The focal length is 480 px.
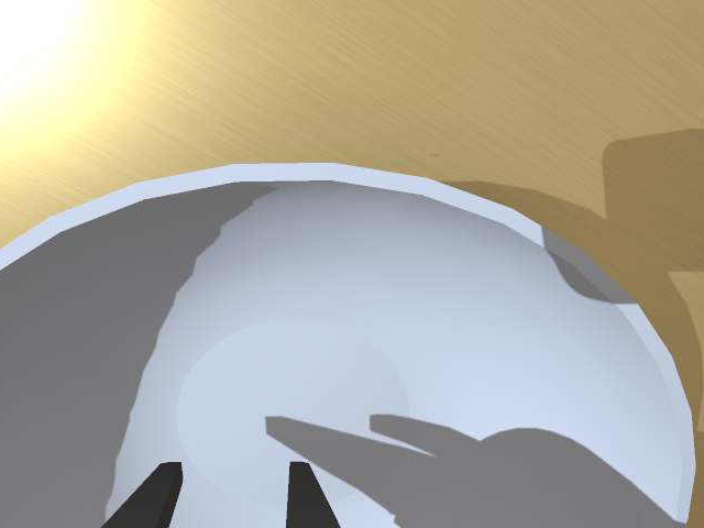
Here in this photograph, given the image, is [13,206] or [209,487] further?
[209,487]

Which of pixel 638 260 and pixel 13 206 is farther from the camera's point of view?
pixel 638 260

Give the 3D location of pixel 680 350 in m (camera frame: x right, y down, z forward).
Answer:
(0.109, 0.029, 0.170)

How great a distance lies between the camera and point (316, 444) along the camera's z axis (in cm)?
16.3

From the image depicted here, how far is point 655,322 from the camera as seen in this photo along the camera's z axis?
16.5cm

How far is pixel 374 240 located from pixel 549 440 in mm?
83

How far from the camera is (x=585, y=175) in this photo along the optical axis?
143 millimetres

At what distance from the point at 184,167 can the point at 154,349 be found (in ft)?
0.183

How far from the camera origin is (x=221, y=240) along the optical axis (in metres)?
0.116

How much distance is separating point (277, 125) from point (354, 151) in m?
0.022

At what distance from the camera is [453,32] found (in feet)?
0.407

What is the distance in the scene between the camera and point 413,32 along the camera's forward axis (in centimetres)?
12.3

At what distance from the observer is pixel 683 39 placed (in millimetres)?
132

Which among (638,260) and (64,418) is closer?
(64,418)

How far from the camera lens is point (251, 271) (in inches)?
5.16

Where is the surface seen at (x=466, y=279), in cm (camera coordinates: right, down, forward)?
(2.9, 0.4, 12.6)

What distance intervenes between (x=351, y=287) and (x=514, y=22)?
8.1cm

